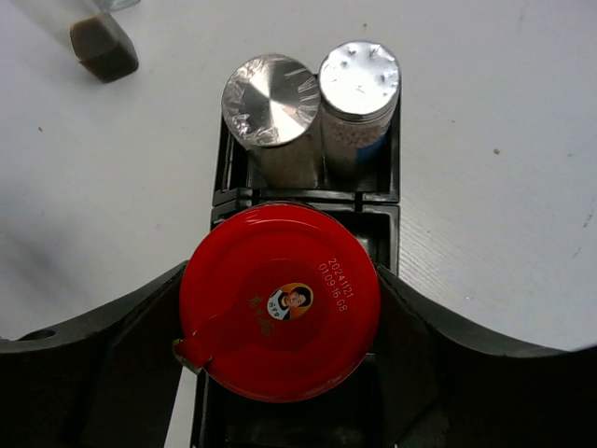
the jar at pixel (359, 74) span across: 5.1 centimeters
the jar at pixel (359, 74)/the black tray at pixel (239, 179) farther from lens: The black tray
